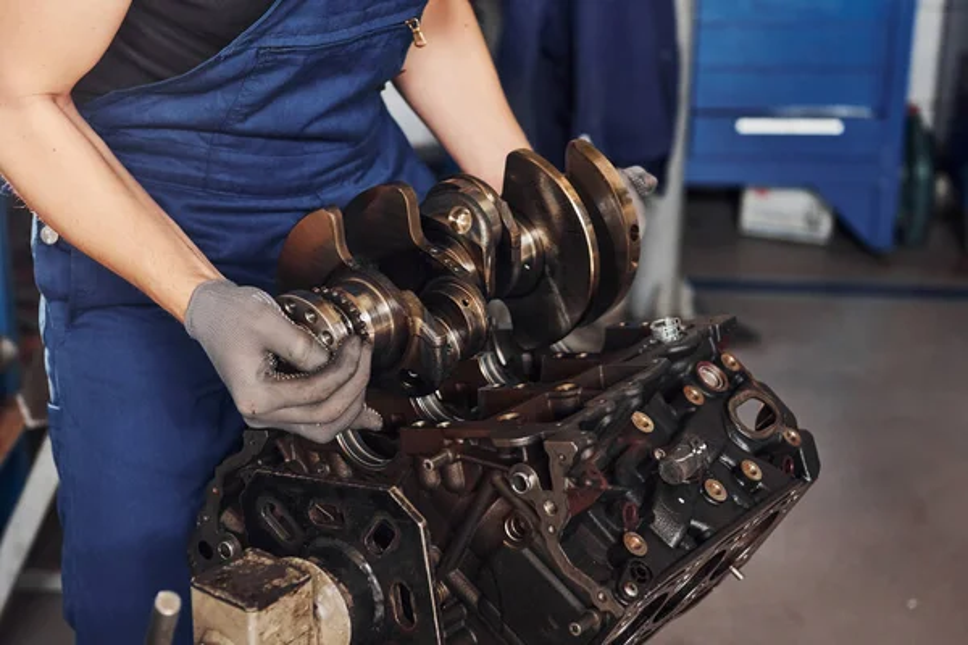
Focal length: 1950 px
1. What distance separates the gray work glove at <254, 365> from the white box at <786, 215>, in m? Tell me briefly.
About 3.19 m apart.
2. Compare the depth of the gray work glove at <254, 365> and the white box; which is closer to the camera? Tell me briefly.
The gray work glove is closest.
